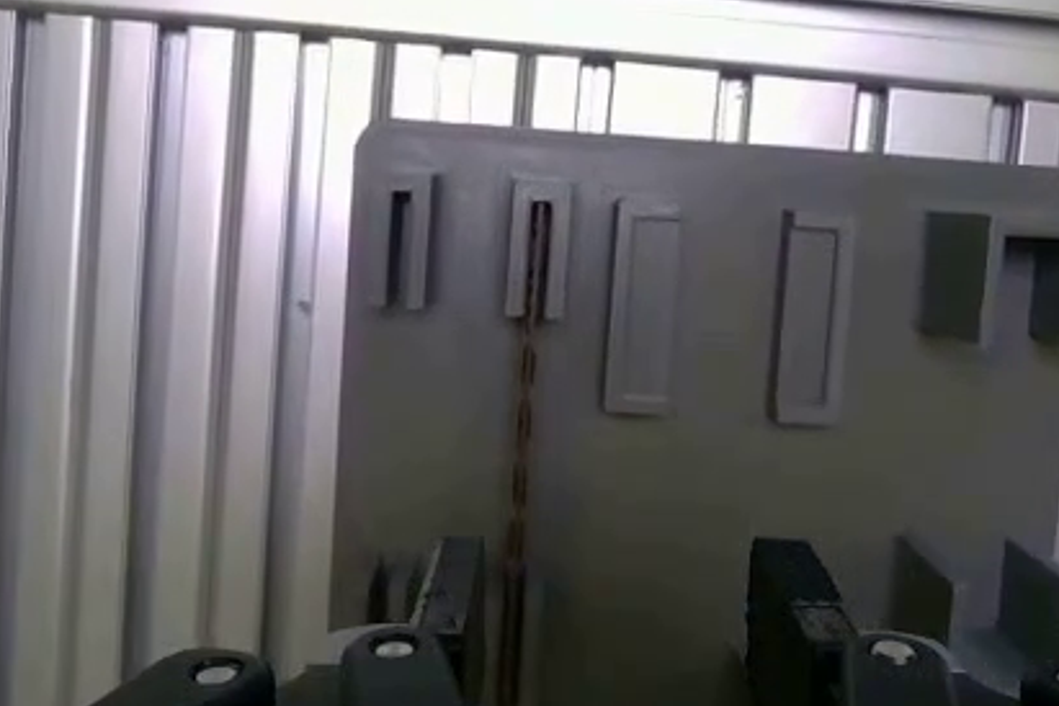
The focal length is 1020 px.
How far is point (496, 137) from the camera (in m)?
0.278
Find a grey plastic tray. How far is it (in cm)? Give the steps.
Location: (800, 343)
Edges: (337, 468), (1054, 518)
Size in the image = √((1054 - 337)² + (518 - 468)²) = 719 px
Physical size ≈ 20.5 cm
Distance = focal length · physical size / size in the image = 1020 · 20.5 / 719 = 29.1 cm
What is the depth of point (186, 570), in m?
0.293
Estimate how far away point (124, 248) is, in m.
0.287
